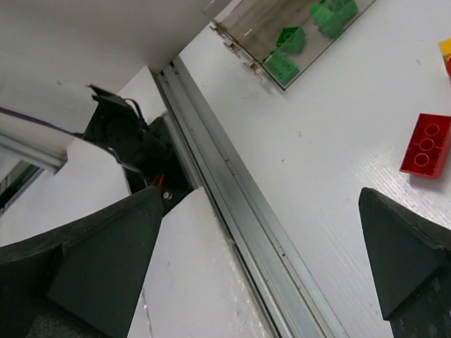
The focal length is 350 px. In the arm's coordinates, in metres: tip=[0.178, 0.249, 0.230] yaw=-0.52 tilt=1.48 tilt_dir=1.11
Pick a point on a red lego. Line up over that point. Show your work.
Red lego: at (432, 135)
Going straight down, the gripper lands at: (397, 289)
Gap right in the image ≈ 0.064 m
Gap up in the image ≈ 0.124 m
Image right, in the arm's axes = (cos(yaw), sin(yaw)) = (cos(-0.52), sin(-0.52)) = (0.868, -0.497)
Image up, in the arm's axes = (-sin(yaw), cos(yaw)) = (0.497, 0.868)
Move = gap right * image right + gap up * image up = 0.064 * (0.868, -0.497) + 0.124 * (0.497, 0.868) = (0.117, 0.076) m
Target = tip + move = (0.178, 0.249) + (0.117, 0.076) = (0.295, 0.325) m
Length of the move = sqrt(0.117^2 + 0.076^2) = 0.140 m
Lined up to begin with (within 0.02 m)? 0.140 >= 0.02, so no
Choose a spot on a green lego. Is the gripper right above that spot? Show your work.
Green lego: at (277, 63)
Going straight down, the gripper lands at: (397, 289)
Gap right in the image ≈ -0.089 m
Gap up in the image ≈ 0.284 m
Image right, in the arm's axes = (cos(yaw), sin(yaw)) = (cos(-0.52), sin(-0.52)) = (0.868, -0.497)
Image up, in the arm's axes = (-sin(yaw), cos(yaw)) = (0.497, 0.868)
Move = gap right * image right + gap up * image up = -0.089 * (0.868, -0.497) + 0.284 * (0.497, 0.868) = (0.064, 0.291) m
Target = tip + move = (0.178, 0.249) + (0.064, 0.291) = (0.242, 0.540) m
Length of the move = sqrt(0.064^2 + 0.291^2) = 0.298 m
Lined up (within 0.02 m)? 0.298 >= 0.02, so no
